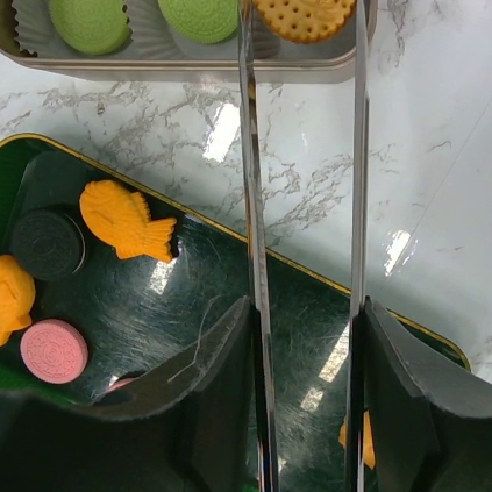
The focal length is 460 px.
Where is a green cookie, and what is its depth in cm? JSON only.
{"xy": [90, 20], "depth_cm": 24.7}
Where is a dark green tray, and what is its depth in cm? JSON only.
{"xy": [138, 309], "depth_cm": 29.4}
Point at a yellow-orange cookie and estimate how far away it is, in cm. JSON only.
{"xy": [305, 2], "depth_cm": 19.5}
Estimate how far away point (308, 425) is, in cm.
30.5
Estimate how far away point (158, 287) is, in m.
0.29
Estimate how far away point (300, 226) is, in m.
0.28
